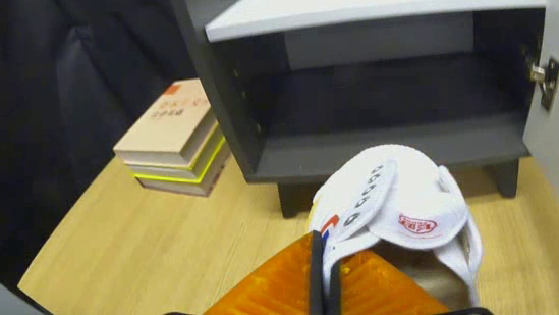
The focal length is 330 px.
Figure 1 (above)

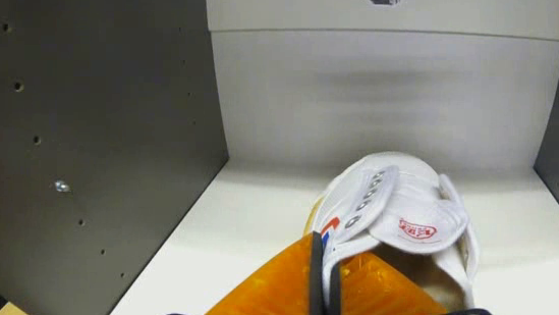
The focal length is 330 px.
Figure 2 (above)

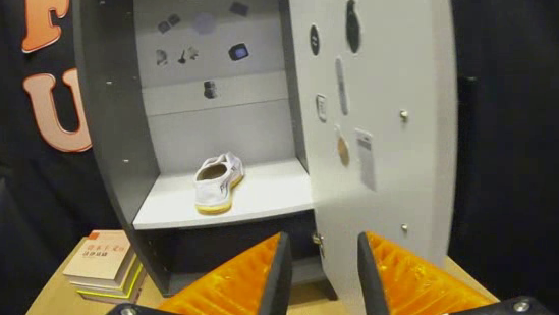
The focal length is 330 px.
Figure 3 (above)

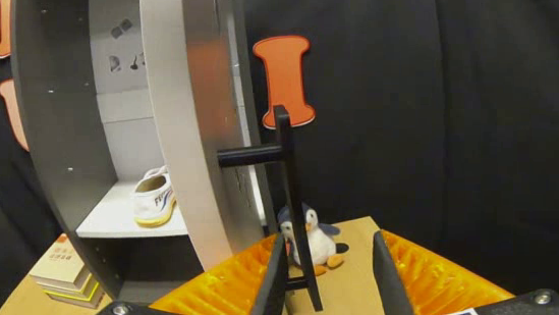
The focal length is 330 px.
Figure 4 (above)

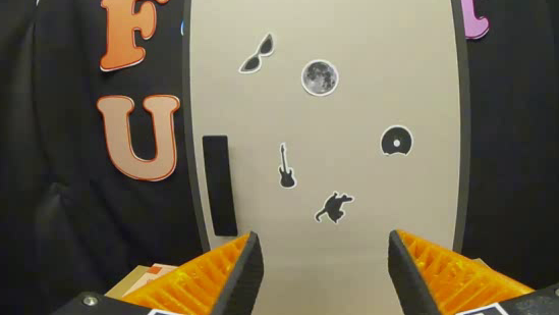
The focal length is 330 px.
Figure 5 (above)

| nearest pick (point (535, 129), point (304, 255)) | point (304, 255) |
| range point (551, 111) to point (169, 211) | 138.5 cm |
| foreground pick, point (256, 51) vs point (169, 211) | point (256, 51) |
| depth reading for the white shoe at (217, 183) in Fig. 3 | 56.5 cm |
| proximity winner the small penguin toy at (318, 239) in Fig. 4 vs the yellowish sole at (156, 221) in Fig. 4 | the yellowish sole |
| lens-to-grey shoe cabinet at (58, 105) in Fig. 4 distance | 51.1 cm |
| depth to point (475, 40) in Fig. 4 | 87.5 cm |
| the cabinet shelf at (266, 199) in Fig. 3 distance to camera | 60.1 cm |
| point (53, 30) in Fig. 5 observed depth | 90.8 cm |
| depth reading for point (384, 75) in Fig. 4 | 101.6 cm |
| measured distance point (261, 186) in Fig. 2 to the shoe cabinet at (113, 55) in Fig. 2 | 19.5 cm |
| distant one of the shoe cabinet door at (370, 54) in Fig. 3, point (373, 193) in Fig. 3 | point (373, 193) in Fig. 3 |
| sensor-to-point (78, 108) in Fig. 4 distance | 59.9 cm |
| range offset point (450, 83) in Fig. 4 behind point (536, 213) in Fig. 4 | 26.3 cm |
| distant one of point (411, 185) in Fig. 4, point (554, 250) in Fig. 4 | point (411, 185) in Fig. 4 |
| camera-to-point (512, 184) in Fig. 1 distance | 34.5 cm |
